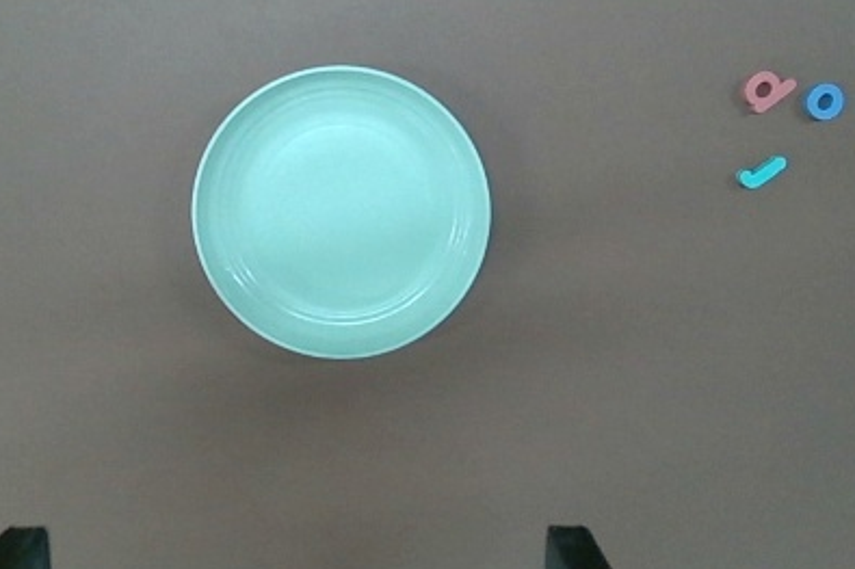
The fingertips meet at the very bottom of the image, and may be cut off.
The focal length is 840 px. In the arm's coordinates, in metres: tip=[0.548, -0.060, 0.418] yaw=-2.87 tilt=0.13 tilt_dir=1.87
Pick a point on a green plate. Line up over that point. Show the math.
Green plate: pixel (338, 191)
Going straight down, the gripper lands at: (335, 189)
Error right in the image ~ 0.003 m
Error up in the image ~ -0.002 m
Image right, in the arm's axes = (cos(yaw), sin(yaw)) = (cos(-2.87), sin(-2.87)) = (-0.963, -0.268)
Image up, in the arm's axes = (-sin(yaw), cos(yaw)) = (0.268, -0.963)
Move = error right * image right + error up * image up = 0.003 * (-0.963, -0.268) + (-0.002) * (0.268, -0.963) = (-0.003, 0.001) m
Target = tip + move = (0.548, -0.060) + (-0.003, 0.001) = (0.545, -0.059) m
Distance to move = sqrt((-0.003)**2 + 0.001**2) = 0.003 m
Lined up before moving (within 0.02 m)? 0.003 < 0.02, so yes
